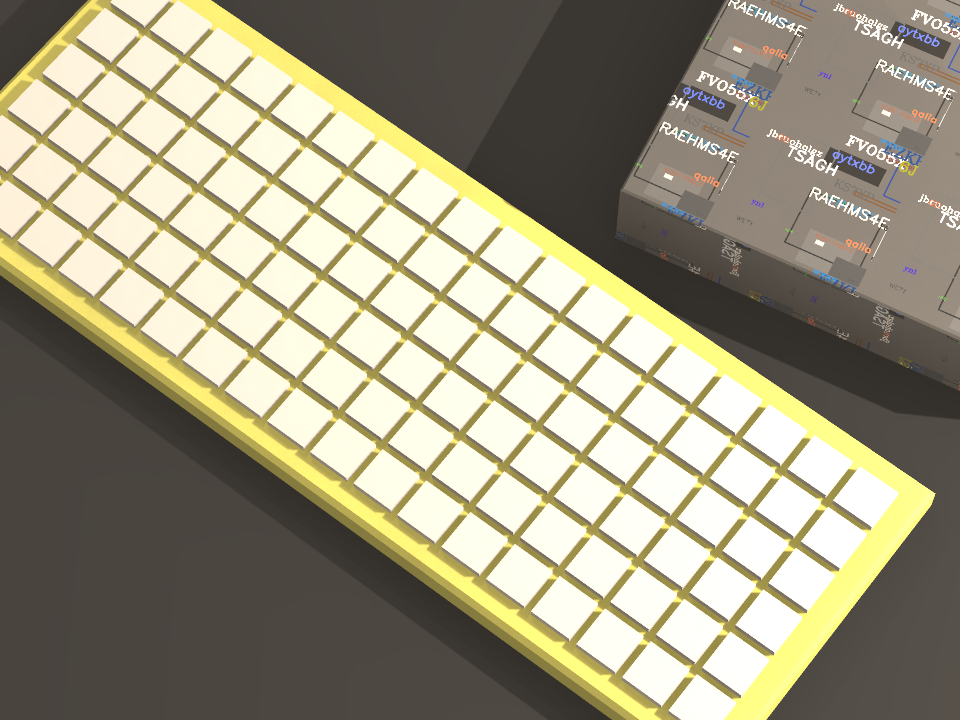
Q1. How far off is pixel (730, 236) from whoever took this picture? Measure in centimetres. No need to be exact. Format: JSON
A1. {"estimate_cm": 109}

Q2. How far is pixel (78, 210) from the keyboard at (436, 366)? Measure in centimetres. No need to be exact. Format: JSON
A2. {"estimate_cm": 14}

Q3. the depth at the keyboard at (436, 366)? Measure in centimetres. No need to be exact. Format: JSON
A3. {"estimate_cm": 109}

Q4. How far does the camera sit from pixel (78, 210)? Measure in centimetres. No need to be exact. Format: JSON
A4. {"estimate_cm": 111}

